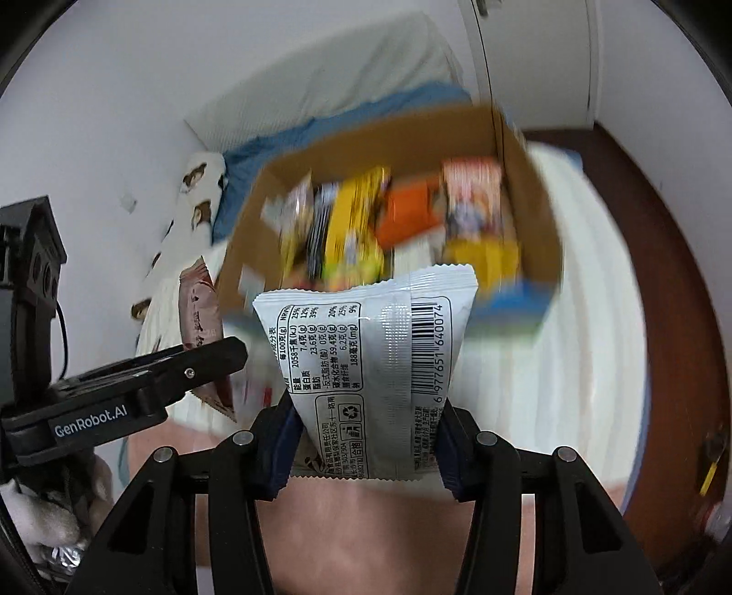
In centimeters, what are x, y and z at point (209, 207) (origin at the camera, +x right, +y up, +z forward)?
(-77.4, 52.3, 123.0)

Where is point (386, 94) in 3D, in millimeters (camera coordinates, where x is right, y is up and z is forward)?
(155, 1289, 1331)

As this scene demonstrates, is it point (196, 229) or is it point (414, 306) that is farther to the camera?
point (196, 229)

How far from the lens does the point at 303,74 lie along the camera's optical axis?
47.11 inches

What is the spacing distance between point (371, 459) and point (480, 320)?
154 mm

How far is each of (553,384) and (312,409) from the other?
227mm

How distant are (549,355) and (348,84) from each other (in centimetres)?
173.7

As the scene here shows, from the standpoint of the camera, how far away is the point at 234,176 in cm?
142.9

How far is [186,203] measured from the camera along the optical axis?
126.7cm

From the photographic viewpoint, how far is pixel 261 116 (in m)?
1.397

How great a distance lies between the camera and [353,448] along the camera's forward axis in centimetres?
10.3

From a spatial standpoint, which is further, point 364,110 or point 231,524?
point 364,110

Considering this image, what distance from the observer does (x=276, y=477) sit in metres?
0.073

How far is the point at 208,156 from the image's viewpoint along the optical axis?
55.61 inches

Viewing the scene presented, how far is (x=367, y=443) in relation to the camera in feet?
0.333

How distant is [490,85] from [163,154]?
230.2cm

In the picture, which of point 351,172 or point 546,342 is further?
point 351,172

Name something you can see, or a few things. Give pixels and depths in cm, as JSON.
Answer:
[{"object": "white snack packet", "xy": [366, 366], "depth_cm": 9.2}]
